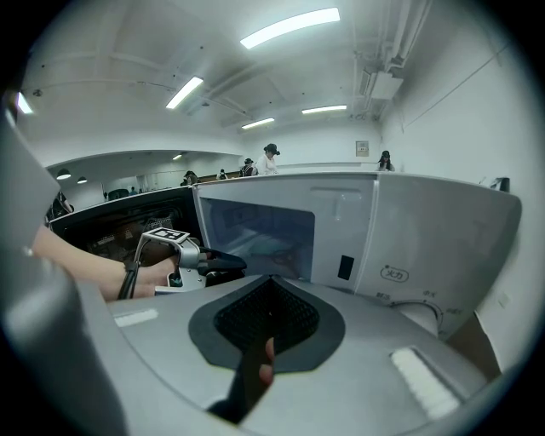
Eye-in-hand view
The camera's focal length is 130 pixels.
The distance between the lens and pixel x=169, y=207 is 0.8 feet.
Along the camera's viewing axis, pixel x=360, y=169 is 12.0 feet out.
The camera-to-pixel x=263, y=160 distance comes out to 7.1 feet.
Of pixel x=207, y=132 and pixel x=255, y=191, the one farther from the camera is pixel x=207, y=132.
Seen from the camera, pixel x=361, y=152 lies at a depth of 11.4 feet.
